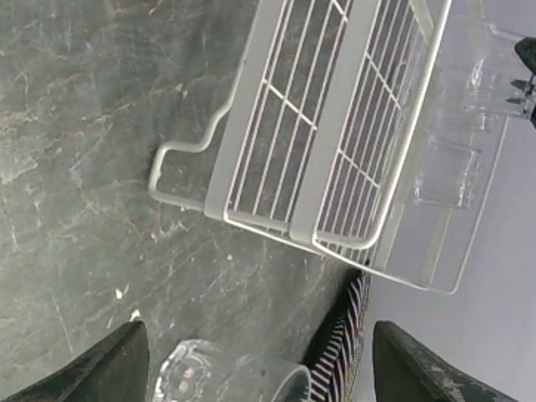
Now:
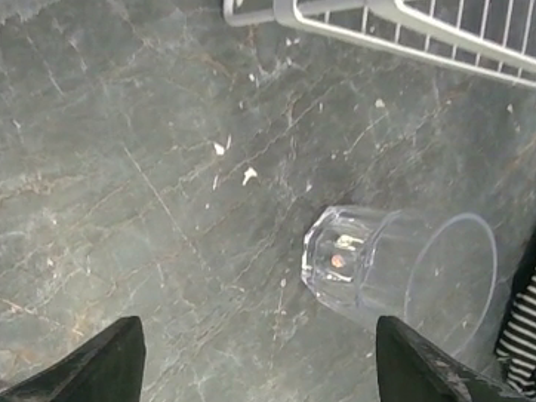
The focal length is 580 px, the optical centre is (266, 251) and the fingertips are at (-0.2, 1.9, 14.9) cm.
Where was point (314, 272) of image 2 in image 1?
[164, 397]
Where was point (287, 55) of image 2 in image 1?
[179, 219]
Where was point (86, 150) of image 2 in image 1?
[23, 295]
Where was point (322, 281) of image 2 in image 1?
out of view
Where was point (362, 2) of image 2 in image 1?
[283, 228]
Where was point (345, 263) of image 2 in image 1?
[188, 389]
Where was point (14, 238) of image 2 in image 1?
out of view
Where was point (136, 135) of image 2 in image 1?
[63, 283]
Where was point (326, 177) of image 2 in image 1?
[185, 316]
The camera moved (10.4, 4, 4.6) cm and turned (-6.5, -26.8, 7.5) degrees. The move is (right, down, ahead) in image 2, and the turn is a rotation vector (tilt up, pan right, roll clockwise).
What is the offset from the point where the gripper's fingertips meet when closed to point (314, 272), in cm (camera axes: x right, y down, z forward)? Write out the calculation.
In image 1: (164, 397)
Lens distortion: small
Corrected for the turn = (164, 397) rotated by (6.5, 26.8, -7.5) degrees = (456, 326)
Disparity in x = 456 − 314 = 142 px
Pixels from centre = 456 − 266 = 190 px
Depth = (focal length × move right − pixels from centre × move ahead) ÷ disparity = (580 × 10.4 − 190 × 4.6) ÷ 142 = (6032 − 874) ÷ 142 = 5158 ÷ 142 = 36.3 cm
Right of the camera = (x − centre x) × depth ÷ focal length = (314 − 266) × 36.3 ÷ 580 = 3.0 cm
Down from the camera = (y − centre y) × depth ÷ focal length = (272 − 251) × 36.3 ÷ 580 = 1.3 cm
From the fingertips = (right, down, depth) − fingertips = (3.0, 1.3, 36.3) − (-0.2, 1.9, 14.9) = (3.2, -0.6, 21.4) cm
Would closing now pinch that exact spot? no
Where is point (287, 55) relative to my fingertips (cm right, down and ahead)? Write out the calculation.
In image 1: (179, 219)
Lens distortion: small
Corrected for the turn = (179, 219) rotated by (6.5, 26.8, -7.5) degrees = (449, 142)
Disparity in x = 449 − 287 = 162 px
Pixels from centre = 449 − 266 = 183 px
Depth = (focal length × move right − pixels from centre × move ahead) ÷ disparity = (580 × 10.4 − 183 × 4.6) ÷ 162 = (6032 − 841.8) ÷ 162 = 5190.2 ÷ 162 = 32.0 cm
Right of the camera = (x − centre x) × depth ÷ focal length = (287 − 266) × 32.0 ÷ 580 = 1.2 cm
Down from the camera = (y − centre y) × depth ÷ focal length = (55 − 251) × 32.0 ÷ 580 = -10.8 cm
From the fingertips = (right, down, depth) − fingertips = (1.2, -10.8, 32.0) − (-0.2, 1.9, 14.9) = (1.4, -12.7, 17.1) cm
Would closing now pinch that exact spot? no
